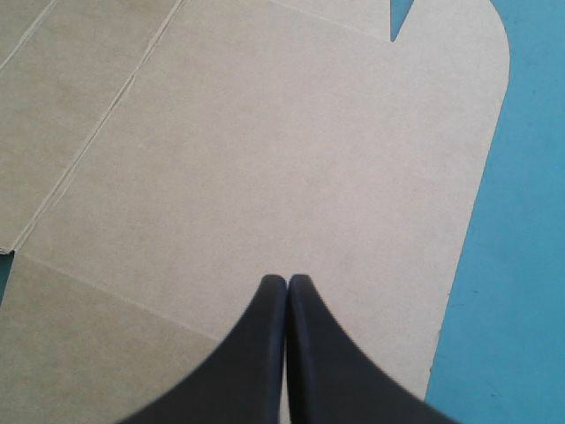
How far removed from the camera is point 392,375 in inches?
10.93

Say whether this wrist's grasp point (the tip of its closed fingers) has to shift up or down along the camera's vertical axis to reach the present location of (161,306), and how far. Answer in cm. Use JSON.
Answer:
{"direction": "down", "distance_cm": 4.3}

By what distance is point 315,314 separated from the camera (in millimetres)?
95

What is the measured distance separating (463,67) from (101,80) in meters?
0.29

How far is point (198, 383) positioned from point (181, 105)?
298 millimetres

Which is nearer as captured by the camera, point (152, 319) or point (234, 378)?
point (234, 378)

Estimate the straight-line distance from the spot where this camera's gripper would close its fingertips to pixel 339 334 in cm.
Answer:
3.6

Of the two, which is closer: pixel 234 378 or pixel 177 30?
pixel 234 378

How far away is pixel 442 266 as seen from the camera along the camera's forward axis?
0.30 meters

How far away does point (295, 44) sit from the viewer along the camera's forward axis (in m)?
0.37

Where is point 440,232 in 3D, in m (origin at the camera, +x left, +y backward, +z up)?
(-0.114, -0.314, -0.030)

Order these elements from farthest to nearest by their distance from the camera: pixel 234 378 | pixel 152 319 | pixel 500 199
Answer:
pixel 500 199
pixel 152 319
pixel 234 378

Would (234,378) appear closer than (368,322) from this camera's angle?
Yes

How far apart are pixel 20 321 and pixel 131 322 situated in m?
0.07

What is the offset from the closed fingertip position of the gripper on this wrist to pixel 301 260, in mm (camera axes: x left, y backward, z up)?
(-12, -180, -15)

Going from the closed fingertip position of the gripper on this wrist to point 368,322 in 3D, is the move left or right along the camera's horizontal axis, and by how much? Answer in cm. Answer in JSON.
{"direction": "right", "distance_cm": 5.6}

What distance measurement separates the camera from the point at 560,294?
0.30 metres

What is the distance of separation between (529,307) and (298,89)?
0.23 metres

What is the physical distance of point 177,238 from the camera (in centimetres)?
30.4

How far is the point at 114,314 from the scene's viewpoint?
28.3cm

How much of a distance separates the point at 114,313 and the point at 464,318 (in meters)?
0.23

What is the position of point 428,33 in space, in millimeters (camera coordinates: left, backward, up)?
(-127, -381, 137)

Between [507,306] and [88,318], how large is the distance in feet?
0.91

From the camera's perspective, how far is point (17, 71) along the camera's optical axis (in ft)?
1.14

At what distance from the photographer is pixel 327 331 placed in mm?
89

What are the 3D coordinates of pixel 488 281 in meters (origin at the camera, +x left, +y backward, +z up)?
(-0.142, -0.303, -0.062)

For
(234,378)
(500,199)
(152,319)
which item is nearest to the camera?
(234,378)
